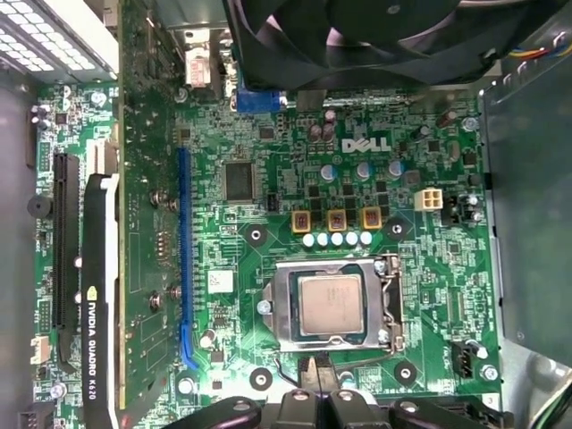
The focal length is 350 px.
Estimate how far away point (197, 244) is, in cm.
18.8
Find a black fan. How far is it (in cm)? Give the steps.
Location: (295, 44)
Opposite edges: (235, 45), (514, 45)
Size in the image = 514 - 235 = 279 px
True size ≈ 9.3 cm
Depth = focal length · true size / size in the image = 350 · 9.3 / 279 = 11.7 cm
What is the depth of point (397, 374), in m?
0.183
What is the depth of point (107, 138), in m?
0.191
